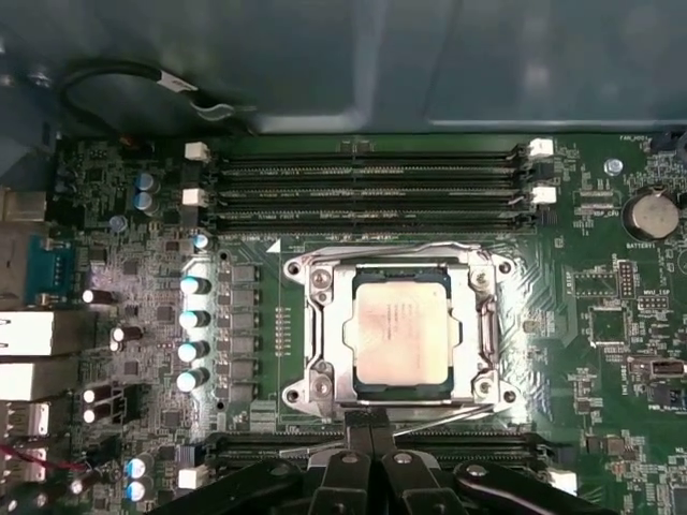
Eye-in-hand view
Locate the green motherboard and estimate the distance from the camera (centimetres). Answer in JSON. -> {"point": [601, 323], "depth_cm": 19}
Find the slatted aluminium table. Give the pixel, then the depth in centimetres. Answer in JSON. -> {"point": null, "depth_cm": null}
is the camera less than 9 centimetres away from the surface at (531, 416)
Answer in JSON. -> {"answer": false}
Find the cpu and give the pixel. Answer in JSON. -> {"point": [399, 334]}
